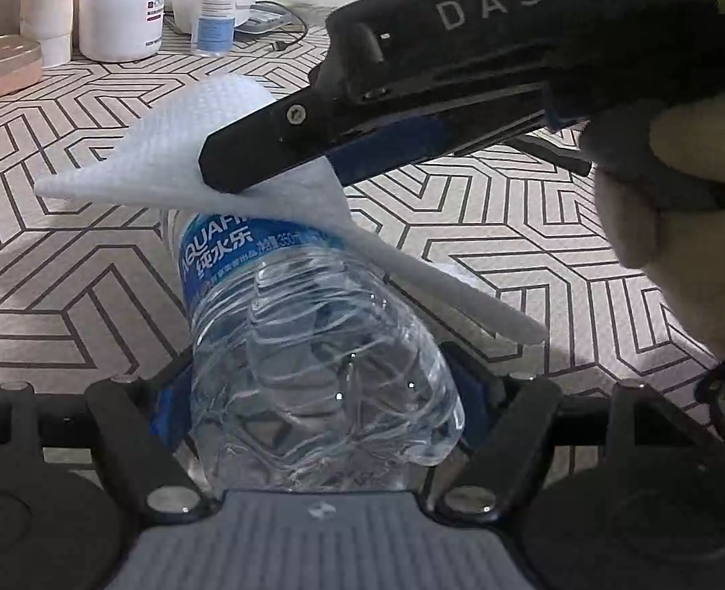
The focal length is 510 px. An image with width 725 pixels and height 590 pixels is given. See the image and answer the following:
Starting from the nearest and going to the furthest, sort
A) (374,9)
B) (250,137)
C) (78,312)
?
1. (374,9)
2. (250,137)
3. (78,312)

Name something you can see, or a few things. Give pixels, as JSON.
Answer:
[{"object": "clear water bottle", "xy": [307, 352]}, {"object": "white textured wipe", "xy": [160, 144]}]

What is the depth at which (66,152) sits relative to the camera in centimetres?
24.0

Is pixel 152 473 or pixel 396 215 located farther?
pixel 396 215

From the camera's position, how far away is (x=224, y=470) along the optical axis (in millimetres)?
104

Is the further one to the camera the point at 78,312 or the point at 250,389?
the point at 78,312

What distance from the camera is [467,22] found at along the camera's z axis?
0.306 feet

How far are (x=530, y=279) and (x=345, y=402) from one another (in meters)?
0.166

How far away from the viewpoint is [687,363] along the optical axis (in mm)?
216

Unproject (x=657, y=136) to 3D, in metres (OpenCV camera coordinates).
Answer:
(0.071, -0.035, 0.103)

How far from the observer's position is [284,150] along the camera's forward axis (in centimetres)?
13.2

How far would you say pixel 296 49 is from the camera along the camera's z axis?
0.451 metres

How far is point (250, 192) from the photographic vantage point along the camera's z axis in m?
0.142

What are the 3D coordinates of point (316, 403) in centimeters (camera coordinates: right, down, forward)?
(-0.9, 2.2, 10.4)

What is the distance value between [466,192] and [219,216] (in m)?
0.197

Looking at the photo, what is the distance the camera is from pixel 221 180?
0.138m

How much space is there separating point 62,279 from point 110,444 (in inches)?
5.17

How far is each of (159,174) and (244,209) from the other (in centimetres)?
3.0
